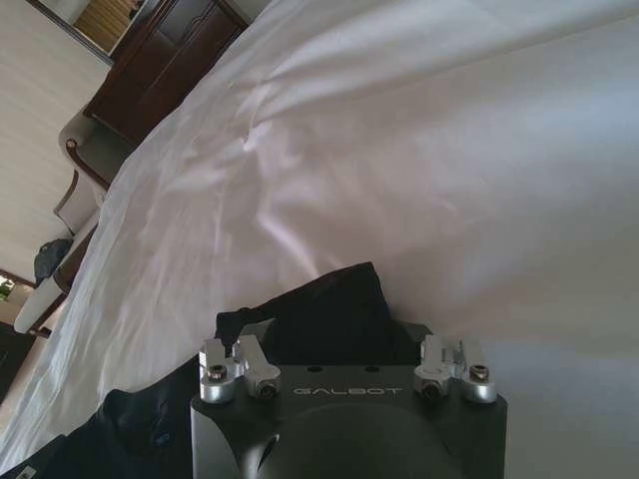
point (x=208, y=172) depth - 57.9 centimetres
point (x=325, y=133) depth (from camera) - 35.5 centimetres
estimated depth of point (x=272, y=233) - 34.6 centimetres
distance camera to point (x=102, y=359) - 48.1 centimetres
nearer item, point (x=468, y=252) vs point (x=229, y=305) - Point (x=468, y=252)
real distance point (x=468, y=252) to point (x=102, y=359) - 46.6 centimetres
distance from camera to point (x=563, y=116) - 18.9 centimetres
